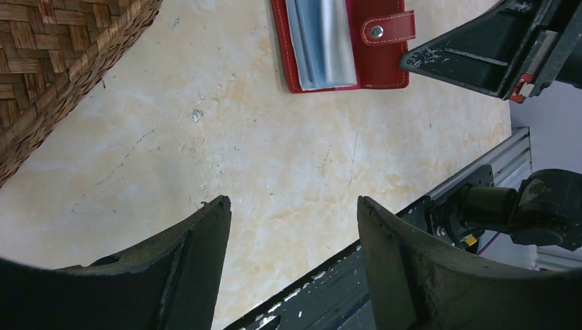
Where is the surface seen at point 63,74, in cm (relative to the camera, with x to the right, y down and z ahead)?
(-8.6, -3.4, 11.4)

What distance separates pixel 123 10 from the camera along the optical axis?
123 mm

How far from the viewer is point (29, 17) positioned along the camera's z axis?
0.11 metres

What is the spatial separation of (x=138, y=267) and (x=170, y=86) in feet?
0.55

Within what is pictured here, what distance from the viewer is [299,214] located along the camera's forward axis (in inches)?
10.96

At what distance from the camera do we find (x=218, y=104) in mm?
230

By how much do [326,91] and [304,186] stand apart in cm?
9.4

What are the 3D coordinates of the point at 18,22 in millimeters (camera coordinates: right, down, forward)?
(-97, -51, 108)

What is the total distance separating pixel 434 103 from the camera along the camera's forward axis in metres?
0.41

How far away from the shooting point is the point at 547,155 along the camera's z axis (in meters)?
0.62

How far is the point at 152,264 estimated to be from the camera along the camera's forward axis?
0.231ft

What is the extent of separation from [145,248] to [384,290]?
7.9 cm

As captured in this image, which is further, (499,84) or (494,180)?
(494,180)

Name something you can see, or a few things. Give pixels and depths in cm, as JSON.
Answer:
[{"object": "snap strap", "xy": [387, 27], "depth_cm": 23.6}, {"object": "open holder", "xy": [320, 45], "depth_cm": 24.4}]

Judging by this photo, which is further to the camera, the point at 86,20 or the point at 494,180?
the point at 494,180

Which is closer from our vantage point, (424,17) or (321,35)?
(321,35)

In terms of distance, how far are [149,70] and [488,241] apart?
1.852ft

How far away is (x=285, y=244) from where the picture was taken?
0.27 metres
